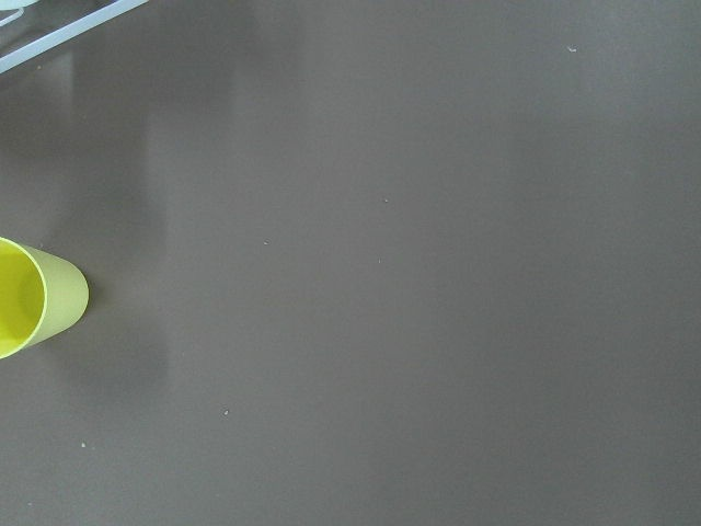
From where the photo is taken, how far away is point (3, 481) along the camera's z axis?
0.38m

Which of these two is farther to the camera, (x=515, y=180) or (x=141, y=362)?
(x=515, y=180)

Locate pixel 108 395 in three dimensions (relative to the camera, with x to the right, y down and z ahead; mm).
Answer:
(-184, 98, 386)

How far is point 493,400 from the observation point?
16.01 inches

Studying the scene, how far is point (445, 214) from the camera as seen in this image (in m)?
0.41

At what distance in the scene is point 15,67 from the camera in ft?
1.28

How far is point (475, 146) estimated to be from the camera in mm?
412

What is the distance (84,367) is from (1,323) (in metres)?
0.06

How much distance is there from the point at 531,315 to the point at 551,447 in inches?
4.23

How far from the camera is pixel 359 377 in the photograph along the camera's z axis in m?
0.40

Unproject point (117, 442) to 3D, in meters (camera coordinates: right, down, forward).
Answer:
(-0.177, 0.133, 0.385)

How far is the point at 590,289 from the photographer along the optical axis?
41.5 centimetres

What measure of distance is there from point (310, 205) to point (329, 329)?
0.10m

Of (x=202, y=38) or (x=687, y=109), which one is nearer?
(x=202, y=38)

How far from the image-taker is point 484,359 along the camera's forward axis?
407mm

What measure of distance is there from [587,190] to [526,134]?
0.07 metres

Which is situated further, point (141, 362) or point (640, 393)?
point (640, 393)

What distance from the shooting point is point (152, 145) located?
39.4 cm

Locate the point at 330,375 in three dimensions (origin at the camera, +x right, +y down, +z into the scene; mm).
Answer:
(-16, 85, 398)

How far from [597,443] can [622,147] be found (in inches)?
9.57
